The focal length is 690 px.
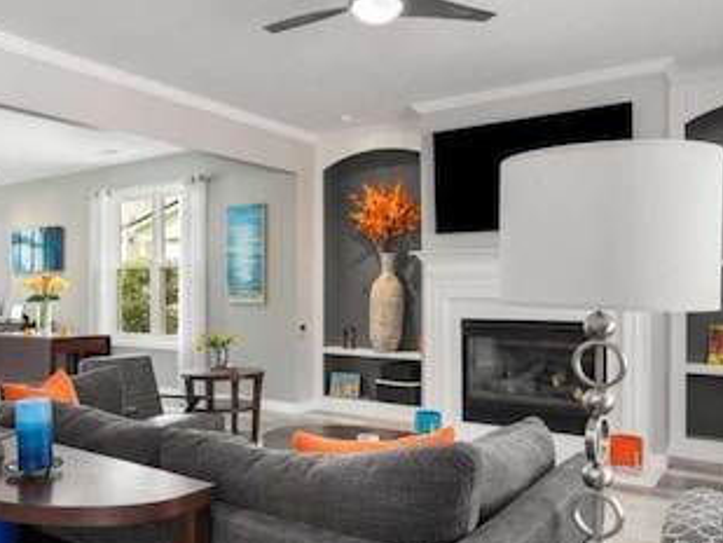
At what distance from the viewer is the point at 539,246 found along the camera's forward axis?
1.45 metres

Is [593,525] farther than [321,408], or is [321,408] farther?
[321,408]

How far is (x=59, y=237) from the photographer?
28.6 feet

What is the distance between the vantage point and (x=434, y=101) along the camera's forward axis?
558 centimetres

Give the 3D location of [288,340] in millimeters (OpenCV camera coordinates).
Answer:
(-746, 692, 6778)

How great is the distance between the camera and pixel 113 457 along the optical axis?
1713 mm

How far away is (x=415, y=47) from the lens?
14.5 ft

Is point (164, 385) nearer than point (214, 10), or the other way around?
point (214, 10)

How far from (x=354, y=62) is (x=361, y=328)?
2879 mm

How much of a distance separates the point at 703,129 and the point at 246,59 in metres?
3.28

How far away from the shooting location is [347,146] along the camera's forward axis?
6578 millimetres

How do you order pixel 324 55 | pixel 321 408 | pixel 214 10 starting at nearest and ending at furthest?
pixel 214 10 < pixel 324 55 < pixel 321 408

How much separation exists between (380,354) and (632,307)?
4952 mm

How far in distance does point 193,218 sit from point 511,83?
3714 mm

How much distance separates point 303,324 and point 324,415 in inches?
35.7

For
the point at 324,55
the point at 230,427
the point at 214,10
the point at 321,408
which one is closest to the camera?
the point at 214,10

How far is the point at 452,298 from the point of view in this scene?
5.51 meters

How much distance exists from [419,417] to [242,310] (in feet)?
14.0

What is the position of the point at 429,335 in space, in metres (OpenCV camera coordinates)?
(0.52, 0.52, 5.61)

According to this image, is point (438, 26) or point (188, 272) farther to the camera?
point (188, 272)

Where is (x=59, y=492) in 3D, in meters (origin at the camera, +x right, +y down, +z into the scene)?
(-0.61, 0.45, 1.31)

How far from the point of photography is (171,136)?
5061mm

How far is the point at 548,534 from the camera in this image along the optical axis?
1593 millimetres
